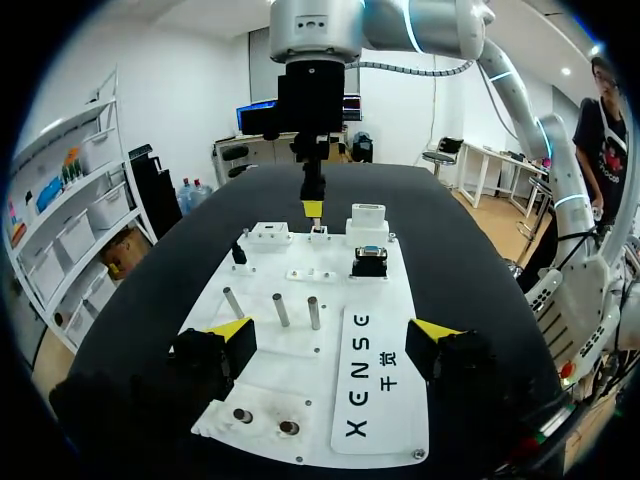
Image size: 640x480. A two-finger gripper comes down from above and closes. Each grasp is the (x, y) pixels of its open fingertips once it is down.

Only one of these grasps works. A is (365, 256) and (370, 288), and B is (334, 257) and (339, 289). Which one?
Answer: A

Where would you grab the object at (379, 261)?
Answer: [[343, 282], [388, 260]]

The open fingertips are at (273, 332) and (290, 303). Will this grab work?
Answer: Yes

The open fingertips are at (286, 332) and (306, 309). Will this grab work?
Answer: No

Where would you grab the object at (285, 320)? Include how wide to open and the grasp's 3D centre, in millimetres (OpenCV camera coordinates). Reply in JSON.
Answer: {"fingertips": [[273, 308], [300, 320]], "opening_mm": 32, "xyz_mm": [-42, 68, 195]}

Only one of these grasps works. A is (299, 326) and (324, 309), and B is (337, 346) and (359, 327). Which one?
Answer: A

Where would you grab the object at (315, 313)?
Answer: [[300, 328], [321, 308]]

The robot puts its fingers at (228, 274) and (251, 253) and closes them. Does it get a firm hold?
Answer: Yes

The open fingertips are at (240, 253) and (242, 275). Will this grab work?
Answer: Yes

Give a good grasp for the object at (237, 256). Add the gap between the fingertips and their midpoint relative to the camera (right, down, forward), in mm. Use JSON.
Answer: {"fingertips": [[224, 267], [259, 260]], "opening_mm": 50, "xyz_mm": [-116, 26, 258]}

